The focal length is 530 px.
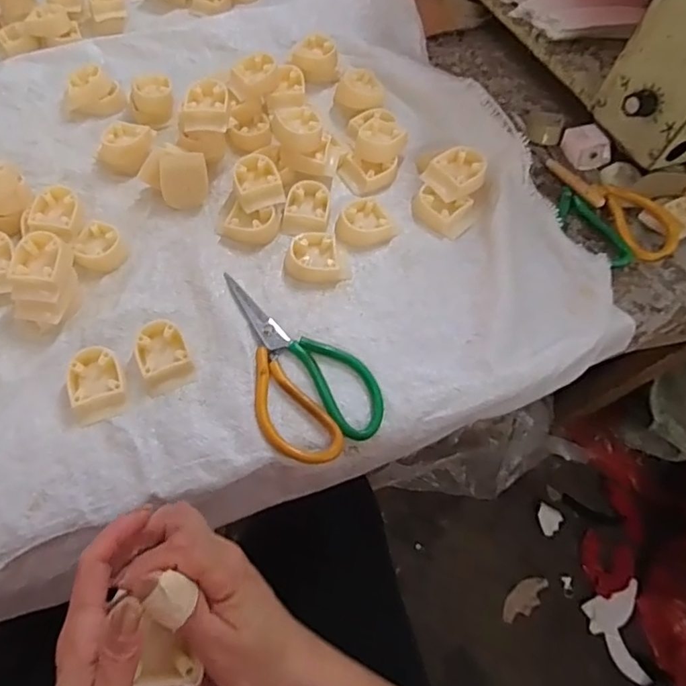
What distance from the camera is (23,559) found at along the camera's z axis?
1.281ft

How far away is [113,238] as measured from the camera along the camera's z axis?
0.493 m

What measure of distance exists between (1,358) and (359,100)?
0.480 meters

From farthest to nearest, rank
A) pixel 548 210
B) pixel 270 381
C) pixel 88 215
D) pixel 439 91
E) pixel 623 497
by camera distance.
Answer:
pixel 623 497
pixel 439 91
pixel 548 210
pixel 88 215
pixel 270 381

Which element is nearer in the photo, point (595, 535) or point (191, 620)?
point (191, 620)

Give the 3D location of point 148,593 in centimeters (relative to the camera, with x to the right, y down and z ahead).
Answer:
(-9.8, 12.1, 26.7)

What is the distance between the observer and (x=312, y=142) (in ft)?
1.774

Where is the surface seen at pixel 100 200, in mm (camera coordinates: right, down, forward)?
(-267, -158, 528)

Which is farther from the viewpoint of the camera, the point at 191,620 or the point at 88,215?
the point at 88,215

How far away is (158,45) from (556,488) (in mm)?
1139

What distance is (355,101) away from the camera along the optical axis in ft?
2.009

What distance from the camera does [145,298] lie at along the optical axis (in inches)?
18.86

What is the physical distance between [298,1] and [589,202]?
46.4 centimetres

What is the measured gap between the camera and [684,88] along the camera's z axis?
0.517m

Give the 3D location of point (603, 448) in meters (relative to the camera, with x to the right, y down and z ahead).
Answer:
(0.503, 0.194, 1.219)

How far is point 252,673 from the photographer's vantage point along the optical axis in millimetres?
288

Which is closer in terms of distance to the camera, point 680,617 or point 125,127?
point 125,127

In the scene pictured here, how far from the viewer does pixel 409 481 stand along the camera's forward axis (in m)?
1.027

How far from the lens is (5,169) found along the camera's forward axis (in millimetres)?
459

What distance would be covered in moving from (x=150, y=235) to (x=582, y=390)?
2.669 ft

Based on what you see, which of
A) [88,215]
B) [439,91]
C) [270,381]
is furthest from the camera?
[439,91]

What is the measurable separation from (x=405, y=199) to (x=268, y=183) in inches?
6.01

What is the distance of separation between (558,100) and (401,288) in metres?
0.361
